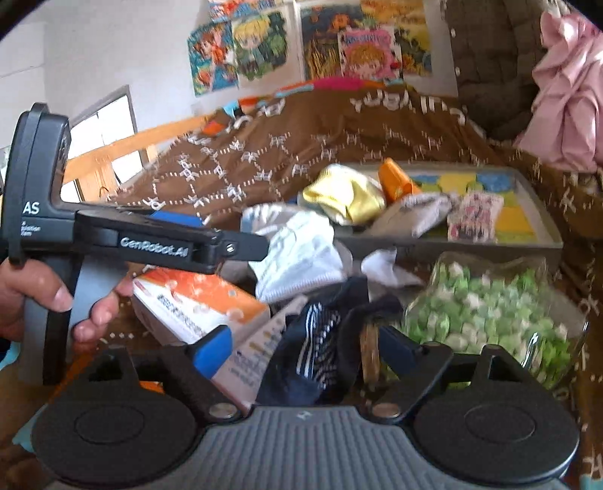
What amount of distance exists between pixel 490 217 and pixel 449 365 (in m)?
0.27

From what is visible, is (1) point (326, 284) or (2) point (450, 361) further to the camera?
(1) point (326, 284)

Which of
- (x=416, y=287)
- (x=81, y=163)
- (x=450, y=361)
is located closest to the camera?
(x=450, y=361)

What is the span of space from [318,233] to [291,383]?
0.17 m

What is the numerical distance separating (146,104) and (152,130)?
2.696ft

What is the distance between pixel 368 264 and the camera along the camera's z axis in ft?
0.86

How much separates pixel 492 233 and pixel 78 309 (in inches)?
15.01

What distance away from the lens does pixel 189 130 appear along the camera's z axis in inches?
35.37

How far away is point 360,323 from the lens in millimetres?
192

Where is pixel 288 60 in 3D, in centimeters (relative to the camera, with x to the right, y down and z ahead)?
(-6.8, -86.9, 97.1)

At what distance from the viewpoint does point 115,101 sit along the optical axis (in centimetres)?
124.4

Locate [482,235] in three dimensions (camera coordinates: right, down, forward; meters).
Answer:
(0.196, -0.030, 0.264)

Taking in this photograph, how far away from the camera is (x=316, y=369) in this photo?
0.557ft

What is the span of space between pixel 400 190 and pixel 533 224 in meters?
0.20

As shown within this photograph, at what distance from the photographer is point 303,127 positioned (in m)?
0.62

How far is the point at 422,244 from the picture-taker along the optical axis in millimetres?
271

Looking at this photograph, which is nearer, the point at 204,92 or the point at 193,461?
the point at 193,461

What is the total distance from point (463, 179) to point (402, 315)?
0.36m

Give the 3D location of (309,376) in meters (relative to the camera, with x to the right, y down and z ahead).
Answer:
(0.003, 0.072, 0.167)

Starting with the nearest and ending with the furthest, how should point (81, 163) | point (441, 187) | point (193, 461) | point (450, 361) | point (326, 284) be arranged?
point (193, 461), point (450, 361), point (326, 284), point (441, 187), point (81, 163)

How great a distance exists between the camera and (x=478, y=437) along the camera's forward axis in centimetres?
4.0

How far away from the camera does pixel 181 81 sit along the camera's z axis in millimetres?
1116

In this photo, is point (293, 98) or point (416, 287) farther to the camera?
point (293, 98)
